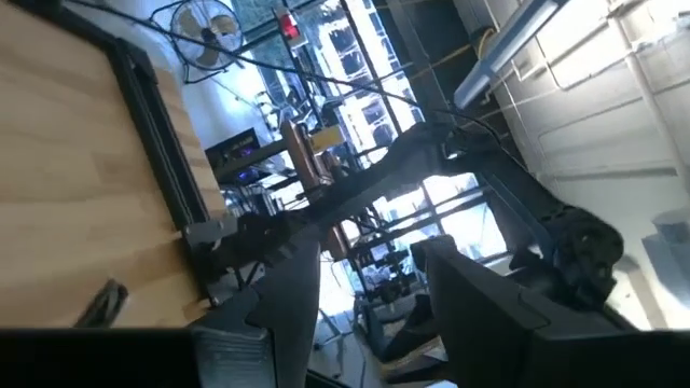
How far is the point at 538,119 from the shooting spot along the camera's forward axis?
13.571ft

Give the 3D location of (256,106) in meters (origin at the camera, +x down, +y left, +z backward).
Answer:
(-1.105, 1.107, -4.229)

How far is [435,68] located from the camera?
4442 mm

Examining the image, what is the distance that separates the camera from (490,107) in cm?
469.3

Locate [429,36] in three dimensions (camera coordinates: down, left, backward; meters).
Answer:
(-2.057, -1.050, -4.433)

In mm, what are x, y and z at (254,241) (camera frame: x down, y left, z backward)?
(66, 136, -516)

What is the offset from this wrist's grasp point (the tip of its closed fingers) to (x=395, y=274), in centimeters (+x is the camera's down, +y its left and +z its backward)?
(44.6, -27.9, -200.1)

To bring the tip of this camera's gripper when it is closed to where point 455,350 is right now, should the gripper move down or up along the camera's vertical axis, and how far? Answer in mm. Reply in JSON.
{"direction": "down", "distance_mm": 18}

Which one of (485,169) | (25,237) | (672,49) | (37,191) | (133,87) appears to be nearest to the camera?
(25,237)

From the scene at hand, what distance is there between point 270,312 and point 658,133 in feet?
11.880

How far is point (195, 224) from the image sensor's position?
0.533m

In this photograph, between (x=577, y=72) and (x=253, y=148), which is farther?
(x=577, y=72)

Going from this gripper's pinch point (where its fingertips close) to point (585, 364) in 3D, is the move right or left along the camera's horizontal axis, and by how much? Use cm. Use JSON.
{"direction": "right", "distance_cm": 2.2}

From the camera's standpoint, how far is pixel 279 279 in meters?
0.077

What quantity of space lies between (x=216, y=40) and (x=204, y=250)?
9.956 feet

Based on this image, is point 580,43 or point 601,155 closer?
point 580,43

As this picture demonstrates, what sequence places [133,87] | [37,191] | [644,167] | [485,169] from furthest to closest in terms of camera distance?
[644,167]
[133,87]
[485,169]
[37,191]

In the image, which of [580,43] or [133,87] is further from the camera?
[580,43]

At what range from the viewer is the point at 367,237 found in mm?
2369

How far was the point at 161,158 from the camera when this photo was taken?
0.531 meters

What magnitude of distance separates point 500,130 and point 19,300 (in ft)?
16.968

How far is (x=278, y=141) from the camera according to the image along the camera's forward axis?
6.027 feet

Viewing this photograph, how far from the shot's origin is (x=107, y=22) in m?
0.536

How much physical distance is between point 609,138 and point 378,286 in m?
2.685

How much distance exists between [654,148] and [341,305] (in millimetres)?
2987

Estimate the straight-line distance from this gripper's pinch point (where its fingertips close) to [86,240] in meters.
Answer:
0.381

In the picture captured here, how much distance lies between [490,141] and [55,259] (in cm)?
50.9
